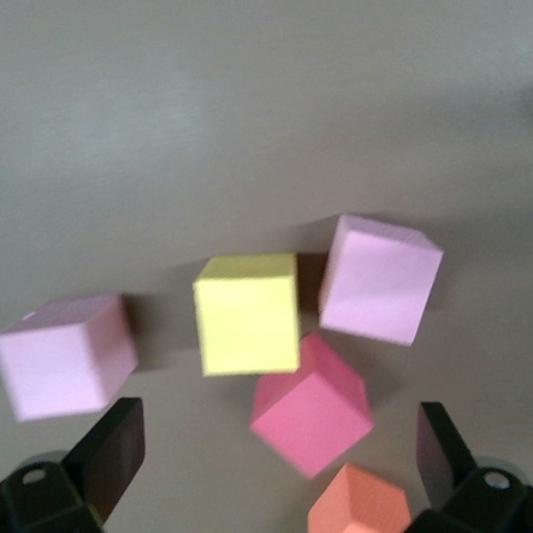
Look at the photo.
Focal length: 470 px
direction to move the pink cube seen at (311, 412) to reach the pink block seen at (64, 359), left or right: left
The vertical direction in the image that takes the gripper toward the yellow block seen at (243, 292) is up.
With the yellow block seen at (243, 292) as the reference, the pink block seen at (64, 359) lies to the left in the picture.
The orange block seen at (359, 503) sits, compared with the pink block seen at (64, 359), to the right in the photo.
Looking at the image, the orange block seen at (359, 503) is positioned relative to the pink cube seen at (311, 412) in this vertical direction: down.
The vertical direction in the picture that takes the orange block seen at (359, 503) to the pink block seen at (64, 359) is up.
